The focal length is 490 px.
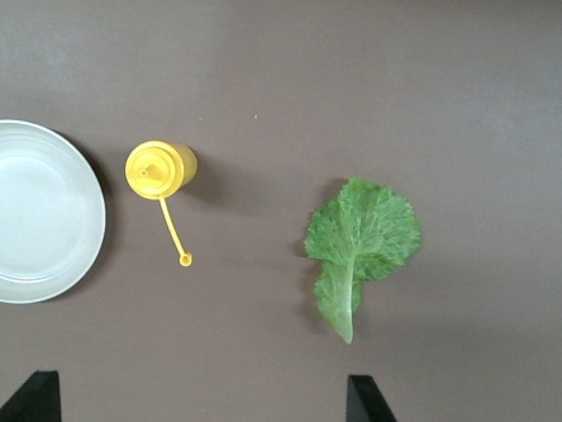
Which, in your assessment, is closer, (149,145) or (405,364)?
(149,145)

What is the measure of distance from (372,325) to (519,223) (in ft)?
0.651

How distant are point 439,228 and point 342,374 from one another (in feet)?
0.658

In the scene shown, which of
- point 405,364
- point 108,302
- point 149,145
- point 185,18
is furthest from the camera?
point 405,364

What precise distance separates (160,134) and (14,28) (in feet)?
0.629

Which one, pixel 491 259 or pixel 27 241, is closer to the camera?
pixel 27 241

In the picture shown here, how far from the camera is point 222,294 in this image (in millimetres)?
554

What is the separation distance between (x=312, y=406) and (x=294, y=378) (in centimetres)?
4.1

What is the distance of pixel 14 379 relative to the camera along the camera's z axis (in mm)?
549

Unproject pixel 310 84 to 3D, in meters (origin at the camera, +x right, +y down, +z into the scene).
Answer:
(0.031, -0.136, 0.529)

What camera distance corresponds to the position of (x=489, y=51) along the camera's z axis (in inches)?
21.19

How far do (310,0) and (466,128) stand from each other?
0.712 ft

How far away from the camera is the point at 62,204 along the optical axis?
51.9 centimetres

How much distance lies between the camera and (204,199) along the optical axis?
0.538m

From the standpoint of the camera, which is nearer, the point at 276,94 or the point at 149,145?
the point at 149,145

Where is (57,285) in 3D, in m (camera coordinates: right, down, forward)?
(-0.245, 0.082, 0.518)

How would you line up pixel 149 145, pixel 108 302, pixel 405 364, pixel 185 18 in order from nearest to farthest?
1. pixel 149 145
2. pixel 185 18
3. pixel 108 302
4. pixel 405 364

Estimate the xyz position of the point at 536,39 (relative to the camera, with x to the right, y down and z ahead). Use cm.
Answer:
(27.0, -18.2, 54.0)

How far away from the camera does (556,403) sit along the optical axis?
59.9 cm

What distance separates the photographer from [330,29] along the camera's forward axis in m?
0.522

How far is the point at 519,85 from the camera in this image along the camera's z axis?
546 millimetres

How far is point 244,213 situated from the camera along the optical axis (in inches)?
21.39

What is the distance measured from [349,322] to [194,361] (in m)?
0.185
